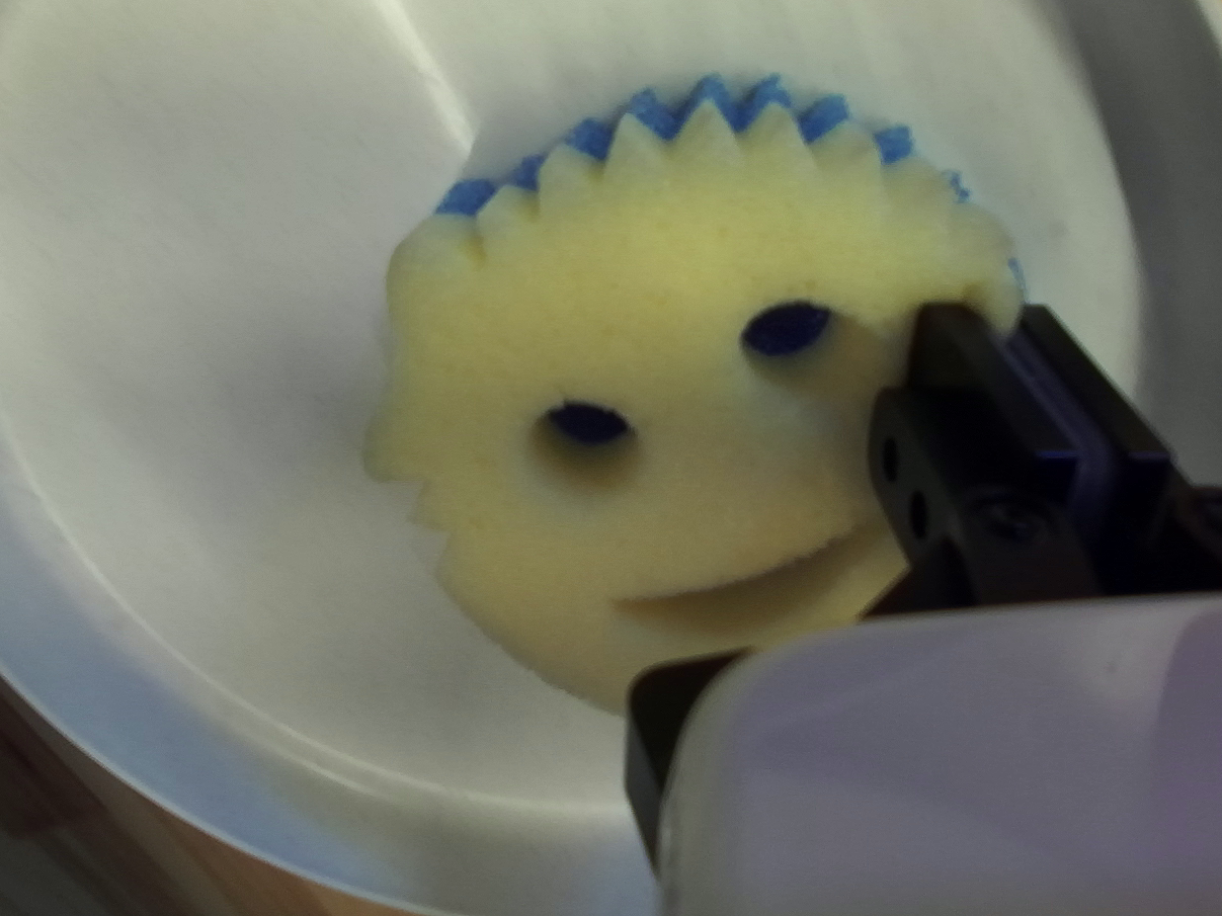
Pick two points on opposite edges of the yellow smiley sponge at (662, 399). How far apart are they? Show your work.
Physical size: about 9.7 cm
Edge pixels: (417, 520), (1003, 232)
Size in the image = sqrt((1003 - 417)^2 + (520 - 232)^2) = 653 px
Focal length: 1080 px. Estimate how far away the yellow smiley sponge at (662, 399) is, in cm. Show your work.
Depth = focal length * physical size / size in the image = 1080 * 9.7 / 653 = 16.0 cm
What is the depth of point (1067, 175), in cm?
17.6
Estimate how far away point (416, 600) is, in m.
0.236
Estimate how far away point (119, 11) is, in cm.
18.2
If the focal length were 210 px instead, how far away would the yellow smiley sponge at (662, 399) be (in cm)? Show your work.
Depth = focal length * physical size / size in the image = 210 * 9.7 / 653 = 3.1 cm
